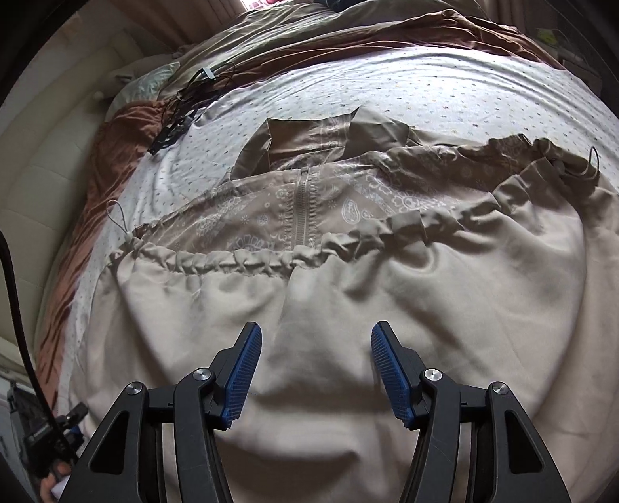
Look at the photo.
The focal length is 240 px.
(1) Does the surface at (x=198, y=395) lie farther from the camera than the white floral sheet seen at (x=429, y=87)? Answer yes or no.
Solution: no
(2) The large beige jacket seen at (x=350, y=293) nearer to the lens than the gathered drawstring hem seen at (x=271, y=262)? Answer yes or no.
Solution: yes
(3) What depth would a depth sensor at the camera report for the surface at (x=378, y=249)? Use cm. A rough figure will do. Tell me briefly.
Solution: Maybe 16 cm.
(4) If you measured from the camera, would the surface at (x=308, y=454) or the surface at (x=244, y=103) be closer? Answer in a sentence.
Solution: Pretty sure it's the surface at (x=308, y=454).
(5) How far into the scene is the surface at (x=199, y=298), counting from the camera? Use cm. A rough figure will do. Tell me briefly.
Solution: 19 cm.
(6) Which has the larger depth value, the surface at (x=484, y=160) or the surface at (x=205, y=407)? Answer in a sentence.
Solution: It's the surface at (x=484, y=160).
